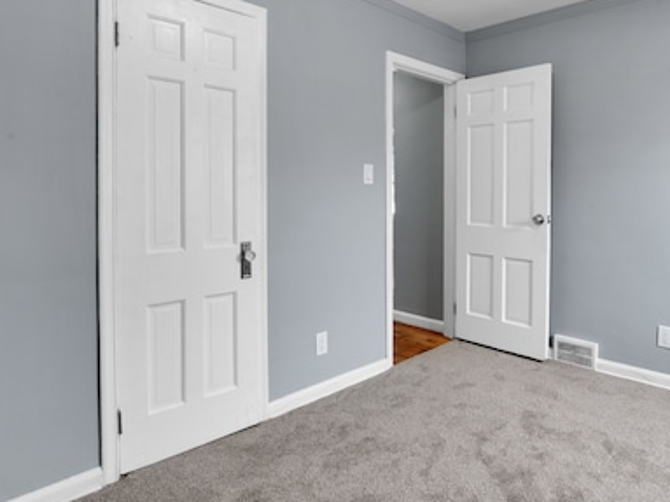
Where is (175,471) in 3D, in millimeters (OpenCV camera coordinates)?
(-656, 932, 2256)

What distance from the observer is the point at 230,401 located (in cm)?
253

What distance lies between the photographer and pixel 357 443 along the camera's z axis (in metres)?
2.39

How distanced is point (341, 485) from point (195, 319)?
38.8 inches

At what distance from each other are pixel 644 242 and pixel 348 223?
1900mm

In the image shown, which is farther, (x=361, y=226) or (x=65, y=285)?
(x=361, y=226)

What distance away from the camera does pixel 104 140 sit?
205cm

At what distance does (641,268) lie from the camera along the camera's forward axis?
2848mm

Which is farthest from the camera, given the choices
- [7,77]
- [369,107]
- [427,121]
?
[427,121]

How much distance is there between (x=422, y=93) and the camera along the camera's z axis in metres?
4.11

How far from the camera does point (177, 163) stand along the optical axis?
2249 millimetres

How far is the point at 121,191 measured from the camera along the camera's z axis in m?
2.11

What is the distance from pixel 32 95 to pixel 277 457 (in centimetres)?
179

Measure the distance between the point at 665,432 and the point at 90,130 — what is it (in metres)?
3.00

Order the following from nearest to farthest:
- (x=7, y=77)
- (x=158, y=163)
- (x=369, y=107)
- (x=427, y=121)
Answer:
(x=7, y=77)
(x=158, y=163)
(x=369, y=107)
(x=427, y=121)

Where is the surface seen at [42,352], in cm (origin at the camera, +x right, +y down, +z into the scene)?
(-108, 37, 202)

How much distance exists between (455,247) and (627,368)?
1.47 m

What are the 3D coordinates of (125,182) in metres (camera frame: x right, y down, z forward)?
(-0.85, -0.29, 2.12)

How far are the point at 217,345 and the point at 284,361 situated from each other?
44 cm

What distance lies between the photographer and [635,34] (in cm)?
272

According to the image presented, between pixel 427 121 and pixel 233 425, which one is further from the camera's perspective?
pixel 427 121

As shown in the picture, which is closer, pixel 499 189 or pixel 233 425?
pixel 233 425

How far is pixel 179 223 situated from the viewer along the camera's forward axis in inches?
90.0
